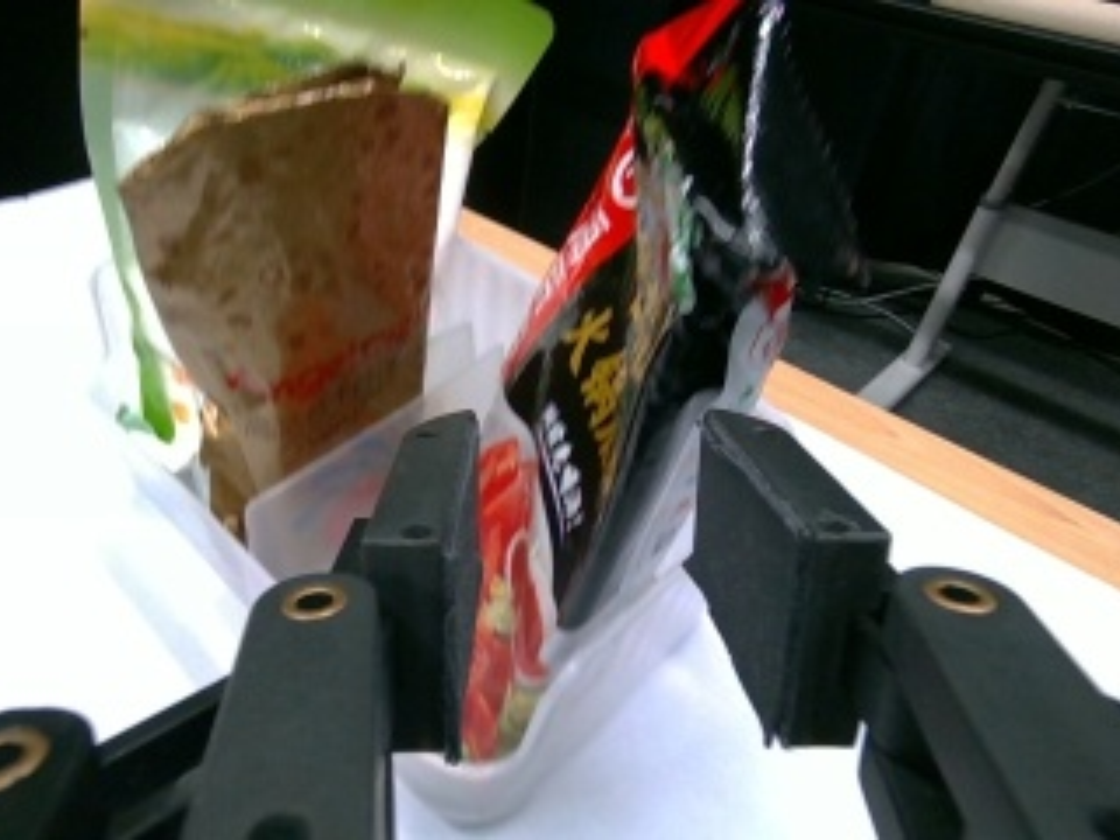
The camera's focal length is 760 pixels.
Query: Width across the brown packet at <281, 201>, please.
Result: The span of the brown packet at <281, 201> from edge to edge is 0.078m.
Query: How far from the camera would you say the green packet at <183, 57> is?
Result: The camera is separated from the green packet at <183, 57> by 0.254m.
